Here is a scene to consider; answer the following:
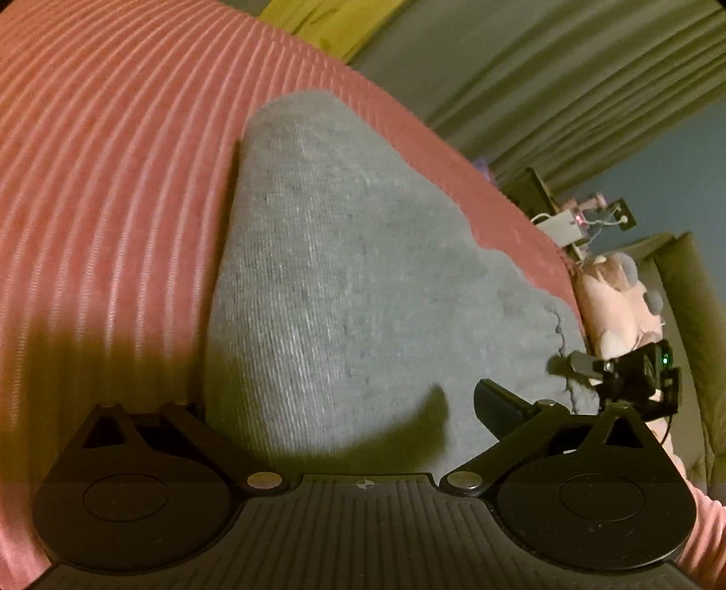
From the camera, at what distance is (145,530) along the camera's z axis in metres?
0.042

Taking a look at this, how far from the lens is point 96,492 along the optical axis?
0.153ft

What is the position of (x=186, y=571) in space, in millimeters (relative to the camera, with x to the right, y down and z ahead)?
(-27, 41, 36)

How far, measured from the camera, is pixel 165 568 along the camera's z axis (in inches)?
1.38

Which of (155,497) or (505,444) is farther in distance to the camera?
(505,444)

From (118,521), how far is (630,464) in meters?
0.108

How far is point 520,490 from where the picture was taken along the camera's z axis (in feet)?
0.184

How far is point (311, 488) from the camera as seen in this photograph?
61mm

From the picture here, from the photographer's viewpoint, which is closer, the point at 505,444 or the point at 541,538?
the point at 541,538

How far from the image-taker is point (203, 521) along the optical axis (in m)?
0.048

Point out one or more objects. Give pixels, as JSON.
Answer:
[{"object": "pants", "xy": [363, 282]}, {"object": "bedspread", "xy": [114, 182]}]

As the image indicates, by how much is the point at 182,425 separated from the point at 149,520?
3.8cm

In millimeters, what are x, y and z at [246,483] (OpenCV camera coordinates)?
(-24, 36, 61)

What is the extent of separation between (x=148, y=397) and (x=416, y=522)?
0.117 meters

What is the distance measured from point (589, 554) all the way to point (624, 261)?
837 millimetres

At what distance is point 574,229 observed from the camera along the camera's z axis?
4.134 feet

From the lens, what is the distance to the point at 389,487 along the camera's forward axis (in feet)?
0.203
